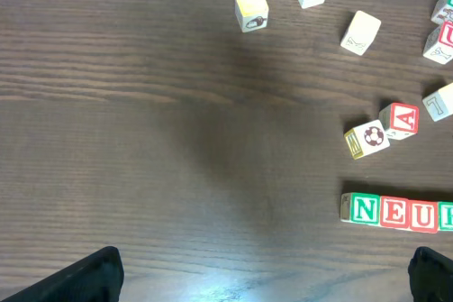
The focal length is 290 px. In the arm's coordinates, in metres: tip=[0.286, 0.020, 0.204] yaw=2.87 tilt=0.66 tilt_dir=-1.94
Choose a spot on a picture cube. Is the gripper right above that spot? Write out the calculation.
Picture cube: pixel (366, 140)
Going straight down, the gripper lands at: (244, 233)
Error right in the image ≈ 0.122 m
Error up in the image ≈ 0.095 m
Image right, in the arm's axes = (cos(yaw), sin(yaw)) = (cos(2.87), sin(2.87)) = (-0.963, 0.268)
Image up, in the arm's axes = (-sin(yaw), cos(yaw)) = (-0.268, -0.963)
Move = error right × image right + error up × image up = 0.122 × (-0.963, 0.268) + 0.095 × (-0.268, -0.963) = (-0.143, -0.059) m
New position = tip + move = (0.286, 0.020) + (-0.143, -0.059) = (0.143, -0.039) m
Distance to move = √((-0.143)² + (-0.059)²) = 0.155 m
Lined up (within 0.02 m)? 0.155 ≥ 0.02, so no
